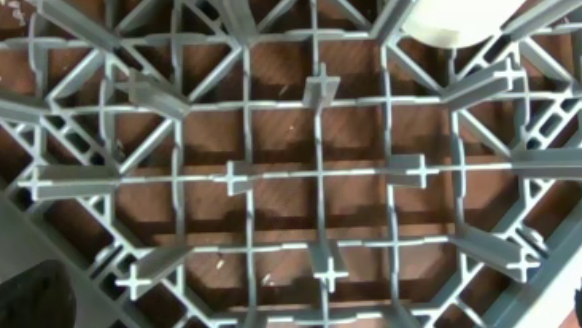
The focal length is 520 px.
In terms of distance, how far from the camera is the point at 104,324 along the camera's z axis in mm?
265

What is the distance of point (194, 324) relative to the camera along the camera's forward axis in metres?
0.29

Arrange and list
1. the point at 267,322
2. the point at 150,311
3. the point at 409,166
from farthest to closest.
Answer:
the point at 150,311
the point at 267,322
the point at 409,166

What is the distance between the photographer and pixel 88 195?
0.838ft

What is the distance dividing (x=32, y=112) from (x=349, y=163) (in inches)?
6.57

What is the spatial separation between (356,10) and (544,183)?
14.2 cm

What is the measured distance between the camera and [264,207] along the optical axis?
294 mm

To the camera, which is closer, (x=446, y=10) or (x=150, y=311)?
(x=446, y=10)

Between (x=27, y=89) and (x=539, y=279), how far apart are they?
0.30m

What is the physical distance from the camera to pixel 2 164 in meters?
0.29

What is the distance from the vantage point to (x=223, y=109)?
10.98 inches

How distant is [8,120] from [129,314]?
115 millimetres

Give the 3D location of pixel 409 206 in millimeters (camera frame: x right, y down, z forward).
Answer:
(68, 24, 293)

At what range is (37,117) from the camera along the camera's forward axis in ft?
0.89

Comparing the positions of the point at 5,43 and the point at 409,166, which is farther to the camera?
the point at 5,43

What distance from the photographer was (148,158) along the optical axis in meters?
0.29

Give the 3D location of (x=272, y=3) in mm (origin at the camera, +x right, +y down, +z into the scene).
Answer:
(-10, -91, 286)

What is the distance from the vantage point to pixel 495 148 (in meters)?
0.28

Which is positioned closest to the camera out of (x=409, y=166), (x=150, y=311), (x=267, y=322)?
(x=409, y=166)

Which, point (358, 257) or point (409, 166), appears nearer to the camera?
point (409, 166)

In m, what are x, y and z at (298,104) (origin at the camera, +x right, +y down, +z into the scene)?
(0.004, -0.032, 0.275)

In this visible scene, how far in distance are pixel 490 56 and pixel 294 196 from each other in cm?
13.4

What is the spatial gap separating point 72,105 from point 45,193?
0.09 metres
